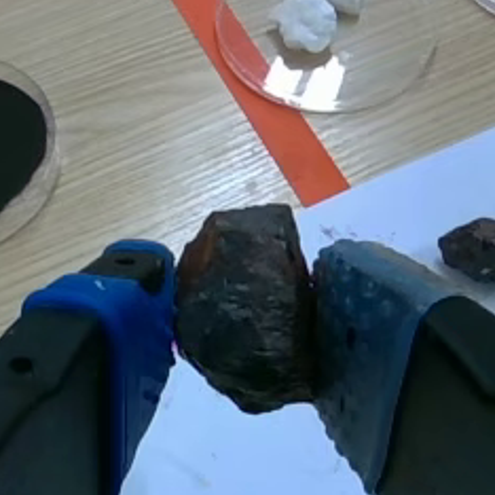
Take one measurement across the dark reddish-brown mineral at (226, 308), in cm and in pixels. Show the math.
Real span ~ 2.2 cm
Endpoints: (178, 308), (314, 308)
Span in pixels = 314 - 178 = 136 px
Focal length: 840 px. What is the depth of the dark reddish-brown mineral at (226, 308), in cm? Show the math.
Distance from the camera = focal length * real span / span in pixels = 840 * 2.2 / 136 = 13.6 cm
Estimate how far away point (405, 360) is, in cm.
11.4
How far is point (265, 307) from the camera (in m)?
0.13
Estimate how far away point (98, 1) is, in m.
0.36
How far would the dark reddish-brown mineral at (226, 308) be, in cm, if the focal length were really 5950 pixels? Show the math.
Distance from the camera = focal length * real span / span in pixels = 5950 * 2.2 / 136 = 96.3 cm
